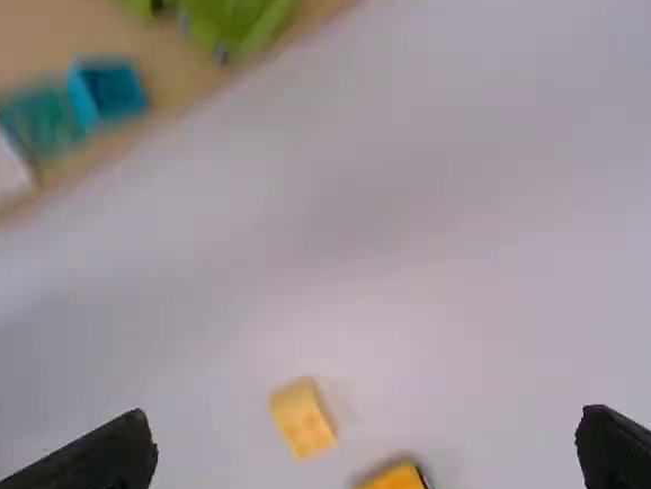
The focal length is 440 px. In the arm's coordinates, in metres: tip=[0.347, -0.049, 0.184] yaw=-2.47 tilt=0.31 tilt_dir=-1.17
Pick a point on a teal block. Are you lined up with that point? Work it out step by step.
Teal block: pixel (106, 92)
Where the gripper would land: (340, 273)
Offset right in the picture ≈ -0.135 m
Offset up in the picture ≈ 0.113 m
Picture right, in the arm's axes = (cos(yaw), sin(yaw)) = (cos(-2.47), sin(-2.47)) = (-0.783, -0.622)
Picture up, in the arm's axes = (-sin(yaw), cos(yaw)) = (0.622, -0.783)
Move = offset right × picture right + offset up × picture up = -0.135 × (-0.783, -0.622) + 0.113 × (0.622, -0.783) = (0.176, -0.005) m
Goal = tip + move = (0.347, -0.049) + (0.176, -0.005) = (0.523, -0.054) m
Distance to move = √(0.176² + (-0.005)²) = 0.176 m
Lined up (within 0.02 m)? 0.176 ≥ 0.02, so no
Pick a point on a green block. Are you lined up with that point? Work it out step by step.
Green block: pixel (238, 20)
Where the gripper would land: (340, 273)
Offset right in the picture ≈ -0.058 m
Offset up in the picture ≈ 0.155 m
Picture right, in the arm's axes = (cos(yaw), sin(yaw)) = (cos(-2.47), sin(-2.47)) = (-0.783, -0.622)
Picture up, in the arm's axes = (-sin(yaw), cos(yaw)) = (0.622, -0.783)
Move = offset right × picture right + offset up × picture up = -0.058 × (-0.783, -0.622) + 0.155 × (0.622, -0.783) = (0.142, -0.085) m
Goal = tip + move = (0.347, -0.049) + (0.142, -0.085) = (0.489, -0.134) m
Distance to move = √(0.142² + (-0.085)²) = 0.165 m
Lined up (within 0.02 m)? 0.165 ≥ 0.02, so no
